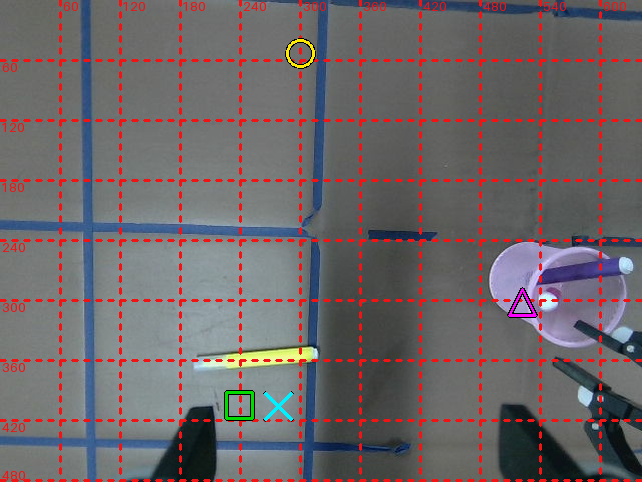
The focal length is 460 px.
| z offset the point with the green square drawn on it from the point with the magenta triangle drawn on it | 8.9 cm |
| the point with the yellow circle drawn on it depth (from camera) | 47.6 cm |
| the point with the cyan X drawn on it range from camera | 51.0 cm |
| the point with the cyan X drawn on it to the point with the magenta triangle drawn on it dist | 27.7 cm |
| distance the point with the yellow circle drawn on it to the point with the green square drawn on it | 38.0 cm |
